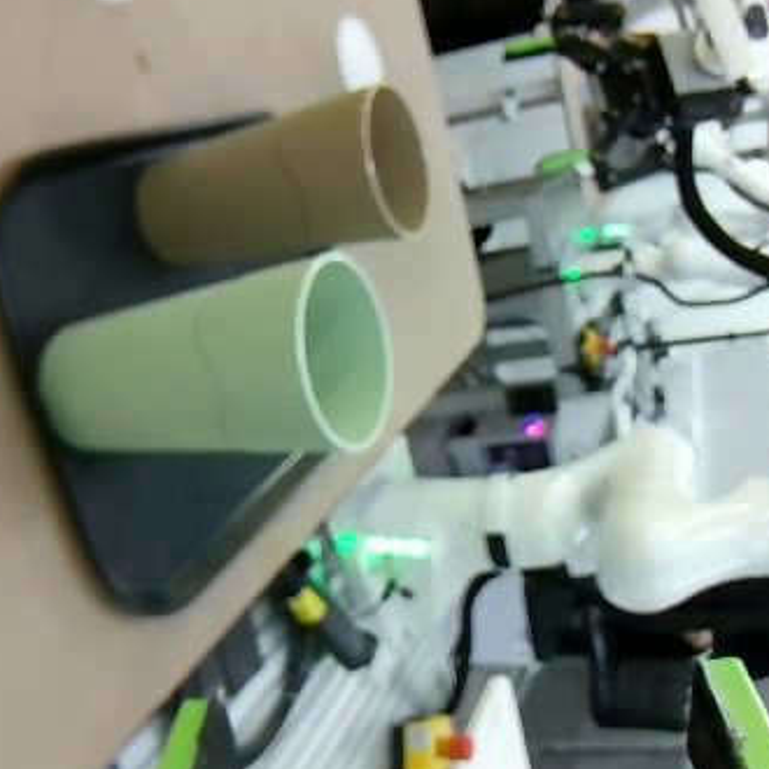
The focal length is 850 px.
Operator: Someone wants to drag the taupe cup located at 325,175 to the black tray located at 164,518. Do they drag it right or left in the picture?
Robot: Left.
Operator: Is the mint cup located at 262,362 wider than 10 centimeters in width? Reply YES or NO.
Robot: NO.
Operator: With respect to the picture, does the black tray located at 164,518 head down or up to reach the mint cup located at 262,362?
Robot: Up.
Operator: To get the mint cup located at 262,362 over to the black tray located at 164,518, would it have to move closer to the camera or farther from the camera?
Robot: Farther.
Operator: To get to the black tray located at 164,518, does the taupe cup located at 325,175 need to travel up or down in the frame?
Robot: Down.
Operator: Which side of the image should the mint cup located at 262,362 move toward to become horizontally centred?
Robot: Right.
